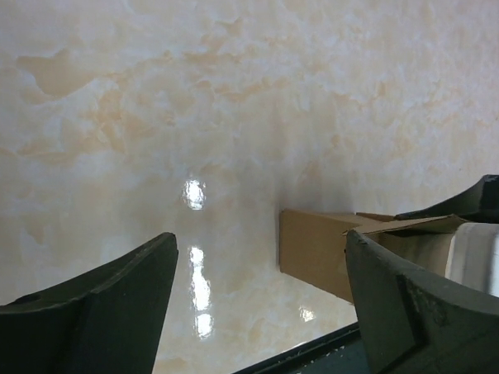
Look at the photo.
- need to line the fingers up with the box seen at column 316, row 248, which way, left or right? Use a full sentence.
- To center on the box seen at column 316, row 248, the arm must translate right.
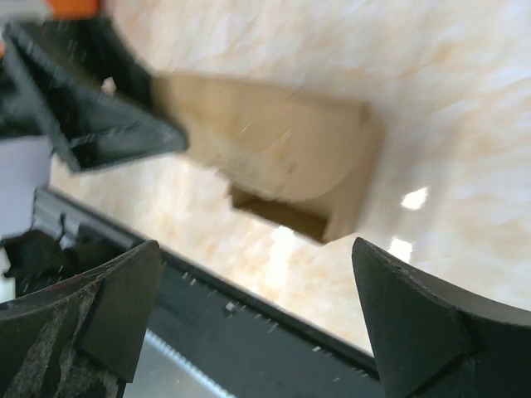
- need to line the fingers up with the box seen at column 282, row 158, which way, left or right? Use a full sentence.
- To center on the box seen at column 282, row 158, the arm must translate right.
